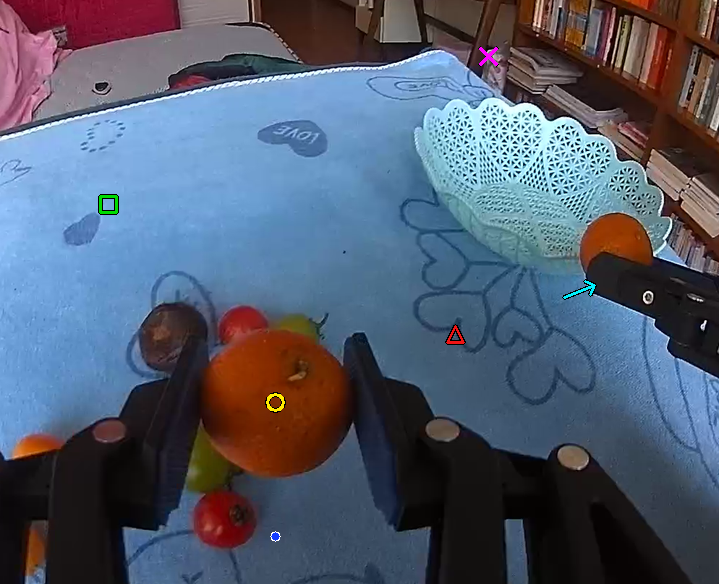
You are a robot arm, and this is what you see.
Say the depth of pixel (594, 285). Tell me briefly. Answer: 181 millimetres.
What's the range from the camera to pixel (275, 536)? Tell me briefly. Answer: Somewhere near 187 millimetres.
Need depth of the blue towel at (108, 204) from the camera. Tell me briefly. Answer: Maybe 317 millimetres.
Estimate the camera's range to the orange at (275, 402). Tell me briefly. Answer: I'd say 95 millimetres.
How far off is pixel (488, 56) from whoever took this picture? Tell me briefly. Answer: Maybe 1777 millimetres.
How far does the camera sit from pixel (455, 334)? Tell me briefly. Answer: Pixel (455, 334) sits about 273 millimetres away.
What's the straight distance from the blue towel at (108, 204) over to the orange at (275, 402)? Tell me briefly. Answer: Approximately 305 millimetres.
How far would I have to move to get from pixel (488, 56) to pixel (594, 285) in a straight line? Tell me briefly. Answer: It comes to 1979 millimetres.
